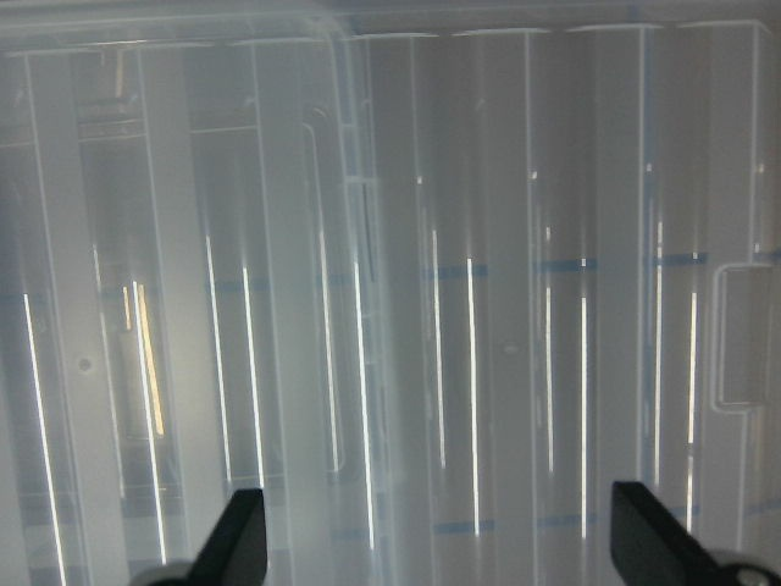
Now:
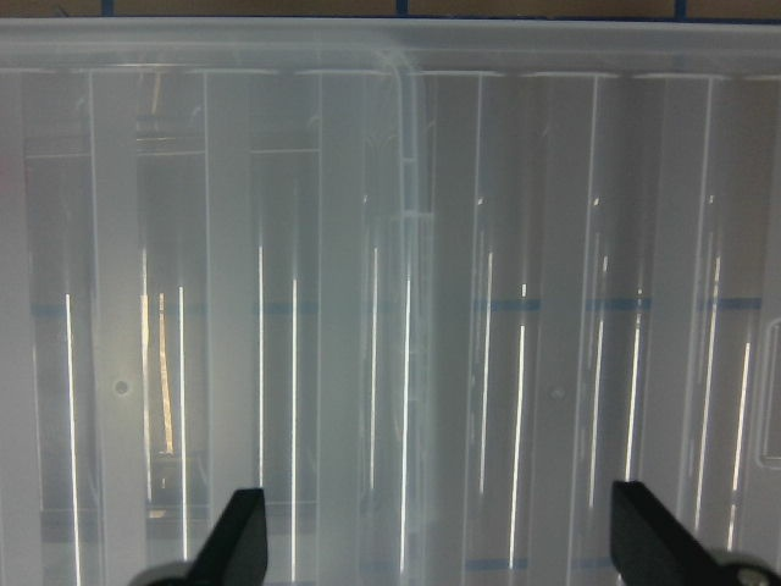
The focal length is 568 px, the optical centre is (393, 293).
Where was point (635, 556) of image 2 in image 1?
on the gripper
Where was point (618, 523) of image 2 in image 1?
on the gripper
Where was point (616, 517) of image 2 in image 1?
on the gripper
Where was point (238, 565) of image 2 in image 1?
on the gripper
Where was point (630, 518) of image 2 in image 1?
on the gripper
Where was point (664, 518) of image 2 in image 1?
on the gripper
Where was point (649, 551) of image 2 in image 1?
on the gripper
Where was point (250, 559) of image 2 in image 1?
on the gripper
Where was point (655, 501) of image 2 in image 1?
on the gripper
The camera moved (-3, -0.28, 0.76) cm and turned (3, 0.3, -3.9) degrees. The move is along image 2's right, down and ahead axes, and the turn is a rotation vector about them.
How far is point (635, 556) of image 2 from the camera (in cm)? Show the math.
Same point in image 1: it moves with the camera, so can't triangulate
Depth by eye ~ 13.1 cm
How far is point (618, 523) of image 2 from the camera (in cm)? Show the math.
Same point in image 1: it moves with the camera, so can't triangulate
Depth by eye ~ 14.1 cm
